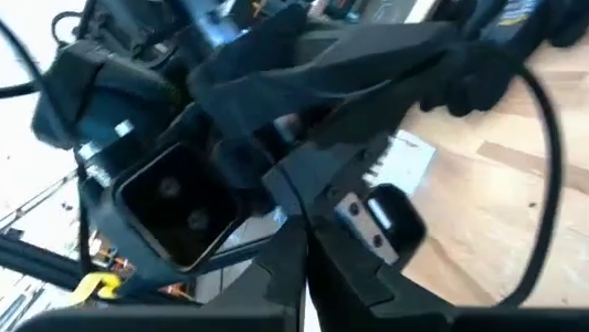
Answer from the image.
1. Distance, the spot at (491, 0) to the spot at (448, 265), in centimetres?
29.0 cm
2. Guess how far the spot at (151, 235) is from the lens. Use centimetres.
13.7 cm
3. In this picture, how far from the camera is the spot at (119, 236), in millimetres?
140 mm
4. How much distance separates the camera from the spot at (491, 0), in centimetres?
40.1 cm
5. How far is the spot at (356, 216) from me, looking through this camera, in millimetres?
157 mm
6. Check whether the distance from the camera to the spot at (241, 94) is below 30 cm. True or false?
true
